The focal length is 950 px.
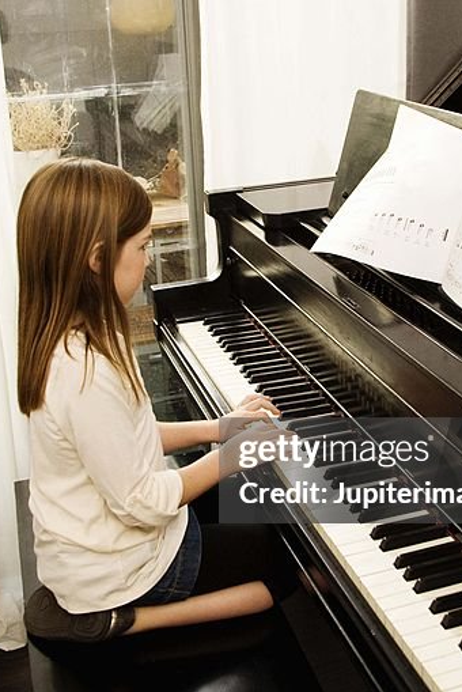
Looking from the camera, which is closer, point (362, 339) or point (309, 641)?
point (362, 339)

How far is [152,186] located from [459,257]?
5.17 feet

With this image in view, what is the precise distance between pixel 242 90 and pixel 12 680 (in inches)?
63.5

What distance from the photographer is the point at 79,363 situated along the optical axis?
1480 mm

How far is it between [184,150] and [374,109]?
1085 mm

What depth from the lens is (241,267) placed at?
219 cm

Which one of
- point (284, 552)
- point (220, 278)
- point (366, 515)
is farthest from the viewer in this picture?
point (220, 278)

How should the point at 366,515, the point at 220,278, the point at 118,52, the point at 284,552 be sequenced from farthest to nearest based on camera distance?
the point at 118,52 > the point at 220,278 > the point at 284,552 > the point at 366,515

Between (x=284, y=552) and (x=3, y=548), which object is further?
(x=3, y=548)

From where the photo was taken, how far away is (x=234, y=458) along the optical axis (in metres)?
1.60

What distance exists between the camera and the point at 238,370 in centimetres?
195

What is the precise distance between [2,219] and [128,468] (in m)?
1.15

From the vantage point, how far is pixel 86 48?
8.65ft

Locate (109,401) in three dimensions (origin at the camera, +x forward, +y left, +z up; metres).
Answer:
(1.48, 0.18, -0.08)

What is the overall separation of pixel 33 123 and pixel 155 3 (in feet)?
1.60

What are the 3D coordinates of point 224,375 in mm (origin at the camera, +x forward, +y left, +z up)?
(1933, 11, -58)

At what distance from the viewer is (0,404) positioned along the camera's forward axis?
8.48 feet

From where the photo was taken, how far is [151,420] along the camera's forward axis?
1.60 metres

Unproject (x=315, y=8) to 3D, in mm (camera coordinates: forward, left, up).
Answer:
(2525, -231, 930)

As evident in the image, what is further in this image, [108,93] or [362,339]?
[108,93]

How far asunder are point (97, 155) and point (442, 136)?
4.79 ft

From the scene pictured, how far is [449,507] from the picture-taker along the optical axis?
1.32 m

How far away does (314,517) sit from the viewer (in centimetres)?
144
